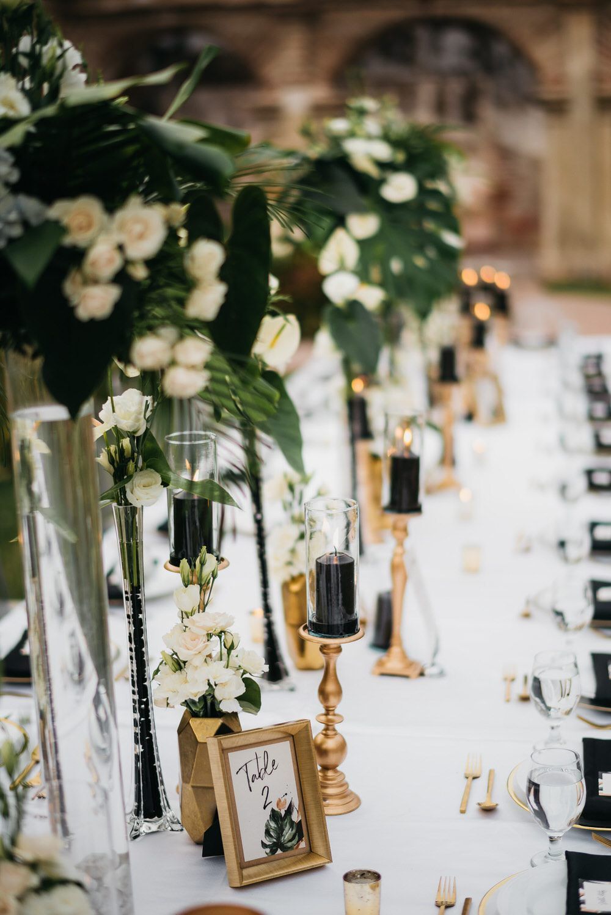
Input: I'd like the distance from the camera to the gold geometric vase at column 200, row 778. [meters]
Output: 2.23 m
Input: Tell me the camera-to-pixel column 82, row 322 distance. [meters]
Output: 1.84 m
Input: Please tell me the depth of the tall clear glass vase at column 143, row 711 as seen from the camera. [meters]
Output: 2.32 m
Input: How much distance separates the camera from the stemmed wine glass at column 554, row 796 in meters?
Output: 2.12 m
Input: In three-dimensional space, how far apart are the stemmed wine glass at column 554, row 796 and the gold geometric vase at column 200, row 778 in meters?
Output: 0.50 m
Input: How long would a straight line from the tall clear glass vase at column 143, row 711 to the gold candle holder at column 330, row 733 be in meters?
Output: 0.29 m
